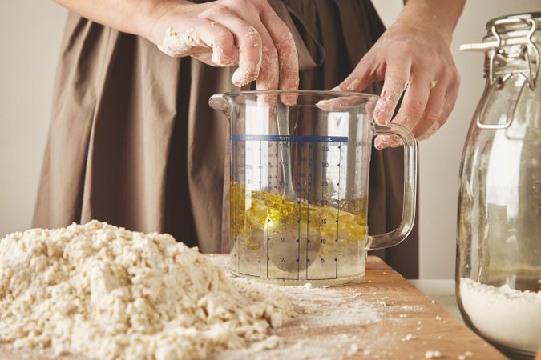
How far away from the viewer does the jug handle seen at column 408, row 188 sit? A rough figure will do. 75 cm
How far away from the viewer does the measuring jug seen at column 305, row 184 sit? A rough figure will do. 71 cm
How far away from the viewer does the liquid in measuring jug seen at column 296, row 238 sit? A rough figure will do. 72 cm
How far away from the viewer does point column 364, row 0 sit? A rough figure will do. 104 cm
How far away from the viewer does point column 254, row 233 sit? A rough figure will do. 73 cm
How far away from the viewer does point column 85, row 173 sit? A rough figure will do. 100 cm
